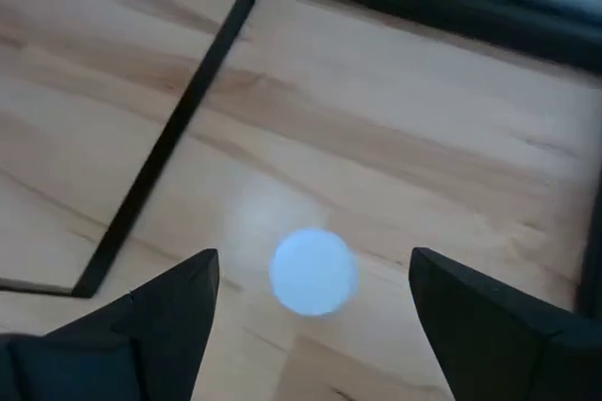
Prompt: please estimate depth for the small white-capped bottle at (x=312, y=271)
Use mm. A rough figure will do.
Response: about 107 millimetres

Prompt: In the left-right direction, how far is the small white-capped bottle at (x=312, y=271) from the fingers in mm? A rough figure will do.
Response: 1 millimetre to the left

